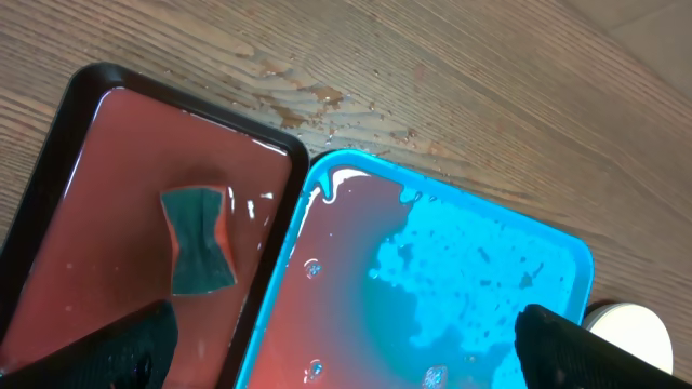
Q1. Compared with the point at column 359, row 47, is the green-and-orange sponge at column 198, row 240 farther from the camera?
A1. no

